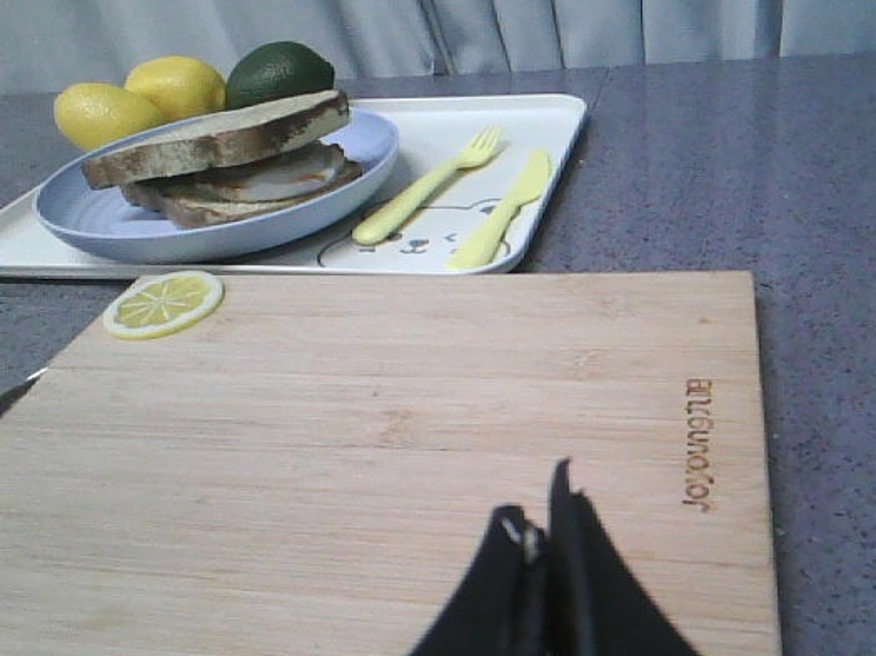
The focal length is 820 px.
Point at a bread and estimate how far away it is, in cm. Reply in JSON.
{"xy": [269, 129], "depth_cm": 45.9}
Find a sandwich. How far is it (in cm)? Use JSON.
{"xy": [257, 159], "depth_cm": 45.9}
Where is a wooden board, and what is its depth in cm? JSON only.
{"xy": [246, 499], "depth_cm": 30.5}
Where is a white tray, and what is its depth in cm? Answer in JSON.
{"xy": [436, 126], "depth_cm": 64.0}
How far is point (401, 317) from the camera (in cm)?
39.4
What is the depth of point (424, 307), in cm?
39.9
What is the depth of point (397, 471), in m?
0.308
